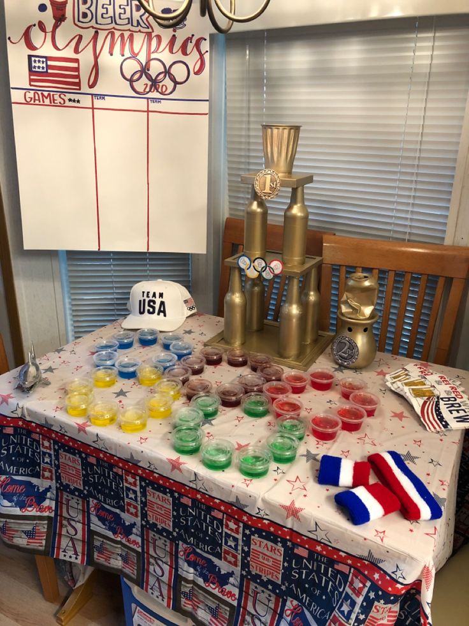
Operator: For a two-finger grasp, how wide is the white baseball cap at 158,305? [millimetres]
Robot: 192 mm
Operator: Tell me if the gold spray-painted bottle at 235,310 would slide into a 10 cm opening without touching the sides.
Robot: Yes
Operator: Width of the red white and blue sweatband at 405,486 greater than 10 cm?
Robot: No
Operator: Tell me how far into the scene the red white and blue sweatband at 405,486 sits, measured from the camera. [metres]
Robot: 1.502 m
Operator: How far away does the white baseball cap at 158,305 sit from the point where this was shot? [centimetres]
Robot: 216.8 cm
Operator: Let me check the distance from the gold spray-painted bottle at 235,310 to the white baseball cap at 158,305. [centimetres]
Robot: 28.1 cm
